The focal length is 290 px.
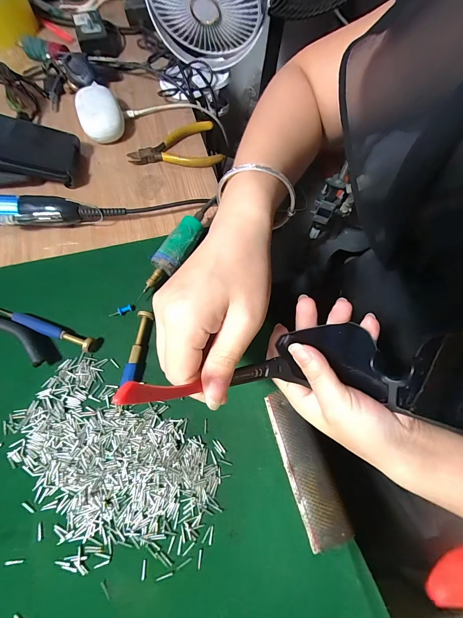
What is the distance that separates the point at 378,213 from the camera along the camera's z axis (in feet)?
0.683

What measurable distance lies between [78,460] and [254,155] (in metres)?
0.306

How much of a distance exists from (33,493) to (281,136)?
1.198 ft

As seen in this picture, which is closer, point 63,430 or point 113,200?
point 63,430

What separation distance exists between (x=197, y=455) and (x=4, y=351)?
0.203m

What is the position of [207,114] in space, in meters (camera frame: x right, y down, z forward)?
(-0.037, -0.303, 0.454)

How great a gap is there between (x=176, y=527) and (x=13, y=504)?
13.0 cm

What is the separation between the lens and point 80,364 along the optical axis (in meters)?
0.272

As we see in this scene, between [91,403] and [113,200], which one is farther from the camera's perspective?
[113,200]

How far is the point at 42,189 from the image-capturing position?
0.367m

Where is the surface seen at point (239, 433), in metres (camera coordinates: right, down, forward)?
(0.007, 0.109, 0.255)

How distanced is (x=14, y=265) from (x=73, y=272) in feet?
0.216

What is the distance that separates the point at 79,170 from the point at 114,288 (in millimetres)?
173

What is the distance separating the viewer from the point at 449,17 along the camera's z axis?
0.561 feet

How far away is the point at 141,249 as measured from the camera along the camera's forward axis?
1.079 ft

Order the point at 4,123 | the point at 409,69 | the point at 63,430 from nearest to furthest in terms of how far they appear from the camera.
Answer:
the point at 409,69 → the point at 63,430 → the point at 4,123

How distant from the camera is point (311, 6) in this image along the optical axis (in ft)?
2.286

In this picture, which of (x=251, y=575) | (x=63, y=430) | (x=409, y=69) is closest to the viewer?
(x=409, y=69)

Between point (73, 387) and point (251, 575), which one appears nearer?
point (251, 575)

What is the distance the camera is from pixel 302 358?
208 millimetres

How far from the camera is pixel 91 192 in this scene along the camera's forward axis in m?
0.364

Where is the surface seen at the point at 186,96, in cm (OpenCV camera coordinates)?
(-6.8, -32.1, 44.0)

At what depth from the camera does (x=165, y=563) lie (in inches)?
8.52
